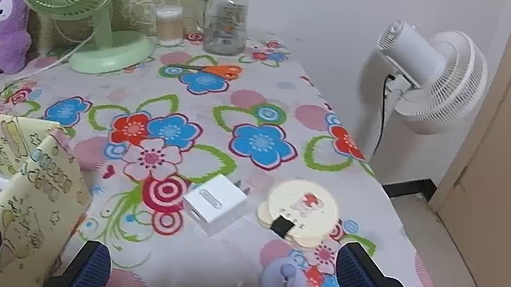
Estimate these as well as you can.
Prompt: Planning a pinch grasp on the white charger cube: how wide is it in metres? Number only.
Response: 0.051

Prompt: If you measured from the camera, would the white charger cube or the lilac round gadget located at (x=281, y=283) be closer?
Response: lilac round gadget

